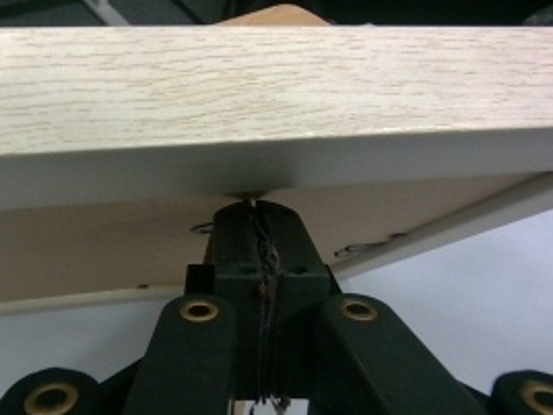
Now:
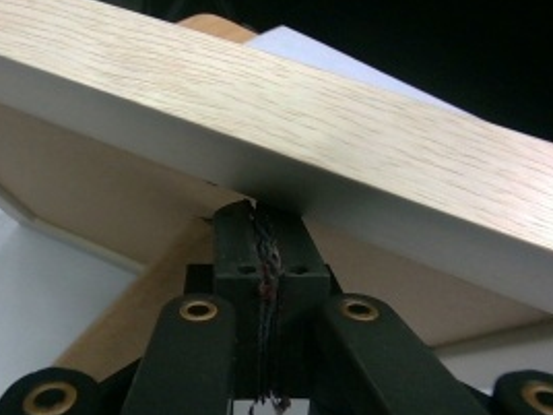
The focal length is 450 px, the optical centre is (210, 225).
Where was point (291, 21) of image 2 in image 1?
[382, 20]
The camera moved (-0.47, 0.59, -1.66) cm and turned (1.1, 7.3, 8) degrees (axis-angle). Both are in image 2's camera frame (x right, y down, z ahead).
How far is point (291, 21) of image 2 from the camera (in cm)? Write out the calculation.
Match in image 1: (382, 20)
Lens distortion: small
Corrected for the turn = (382, 20) rotated by (-1.1, -7.3, -8) degrees = (290, 20)
Parallax in x = 290 − 291 = -1 px, too small to triangulate
Depth ≈ 124.7 cm
